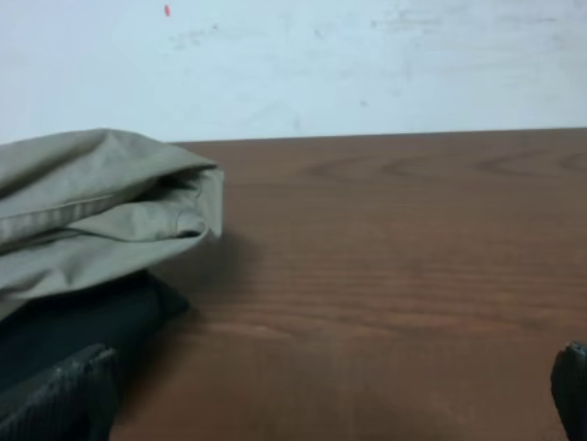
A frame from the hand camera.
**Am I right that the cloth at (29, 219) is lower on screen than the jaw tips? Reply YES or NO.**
NO

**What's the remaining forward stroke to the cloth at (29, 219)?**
125 millimeters

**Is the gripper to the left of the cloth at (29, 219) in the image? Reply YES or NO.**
NO

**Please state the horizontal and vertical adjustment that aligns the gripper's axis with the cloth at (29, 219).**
150 millimeters left; 31 millimeters down

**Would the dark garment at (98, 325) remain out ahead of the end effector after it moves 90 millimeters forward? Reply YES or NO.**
YES

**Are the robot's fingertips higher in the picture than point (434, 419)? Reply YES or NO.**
YES

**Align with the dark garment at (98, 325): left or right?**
Left

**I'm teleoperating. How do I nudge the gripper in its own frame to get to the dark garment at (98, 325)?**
122 millimeters left; 86 millimeters down; 112 millimeters forward

